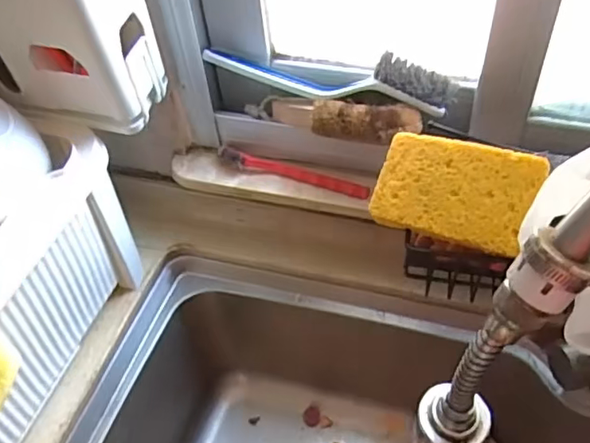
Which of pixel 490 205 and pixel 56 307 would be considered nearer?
pixel 490 205

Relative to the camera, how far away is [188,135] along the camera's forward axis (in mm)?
622

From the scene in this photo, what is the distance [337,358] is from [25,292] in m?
0.586

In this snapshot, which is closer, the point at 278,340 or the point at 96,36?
the point at 96,36

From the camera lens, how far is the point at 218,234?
0.689 m

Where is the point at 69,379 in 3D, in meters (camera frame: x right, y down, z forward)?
(-0.213, 0.150, 0.545)

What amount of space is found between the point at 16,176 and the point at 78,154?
0.057m

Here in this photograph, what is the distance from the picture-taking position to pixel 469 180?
1.238 feet

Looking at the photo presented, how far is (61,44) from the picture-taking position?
45.0 cm

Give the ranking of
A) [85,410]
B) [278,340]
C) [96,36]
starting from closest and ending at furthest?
[96,36], [85,410], [278,340]

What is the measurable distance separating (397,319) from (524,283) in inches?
14.62

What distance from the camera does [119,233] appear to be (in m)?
0.571

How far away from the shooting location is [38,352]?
0.485m

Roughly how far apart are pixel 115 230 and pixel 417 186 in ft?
1.027

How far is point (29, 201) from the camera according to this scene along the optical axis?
0.457 metres

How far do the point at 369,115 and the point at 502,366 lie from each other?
48.0 cm

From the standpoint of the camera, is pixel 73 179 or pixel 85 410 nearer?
pixel 73 179

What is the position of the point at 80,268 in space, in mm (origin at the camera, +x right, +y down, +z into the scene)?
(-191, 42, 515)

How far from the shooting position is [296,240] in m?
0.679

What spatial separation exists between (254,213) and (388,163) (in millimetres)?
308

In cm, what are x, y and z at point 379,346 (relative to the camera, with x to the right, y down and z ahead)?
(13.7, 20.4, 91.0)

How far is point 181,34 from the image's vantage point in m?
0.531

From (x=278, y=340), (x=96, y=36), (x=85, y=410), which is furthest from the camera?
(x=278, y=340)
